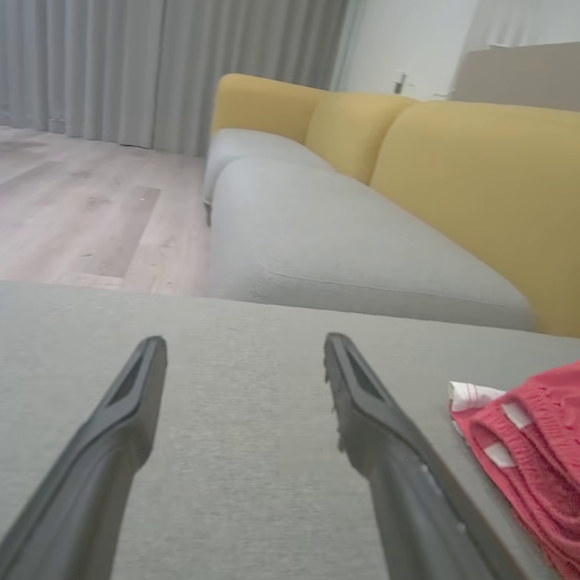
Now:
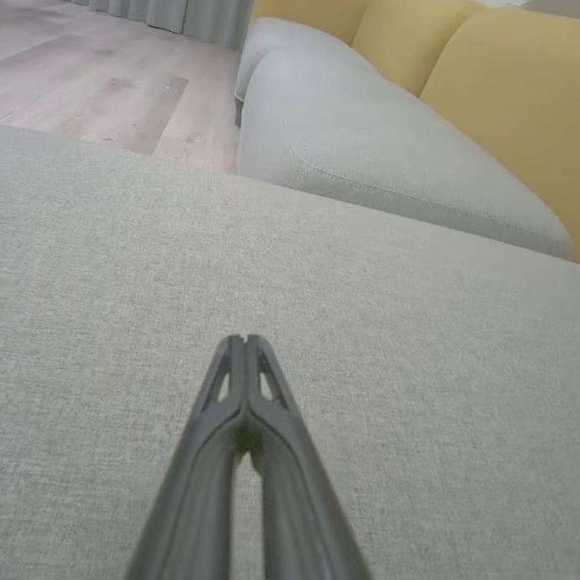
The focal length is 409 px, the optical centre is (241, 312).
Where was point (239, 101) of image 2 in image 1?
[207, 205]
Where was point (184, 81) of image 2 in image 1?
[156, 191]
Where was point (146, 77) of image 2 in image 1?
[121, 192]
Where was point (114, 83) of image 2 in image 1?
[92, 201]
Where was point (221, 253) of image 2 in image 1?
[180, 393]
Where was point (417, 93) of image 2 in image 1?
[367, 181]
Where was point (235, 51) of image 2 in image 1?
[201, 159]
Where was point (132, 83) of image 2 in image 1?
[108, 199]
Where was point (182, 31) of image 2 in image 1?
[152, 146]
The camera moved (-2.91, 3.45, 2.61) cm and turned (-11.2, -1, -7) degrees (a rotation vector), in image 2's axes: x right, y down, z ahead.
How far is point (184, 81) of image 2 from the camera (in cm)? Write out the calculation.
In image 1: (156, 191)
Lens distortion: small
Corrected for the turn = (156, 191) rotated by (11.2, 1, 7) degrees = (178, 88)
Disparity in y = 88 - 81 = 7 px, too small to triangulate
Depth by eye ≈ 211.1 cm
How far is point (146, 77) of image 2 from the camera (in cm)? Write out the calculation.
In image 1: (121, 192)
Lens distortion: small
Corrected for the turn = (121, 192) rotated by (11.2, 1, 7) degrees = (141, 85)
Disparity in y = 85 - 77 = 8 px, too small to triangulate
Depth by eye ≈ 199.5 cm
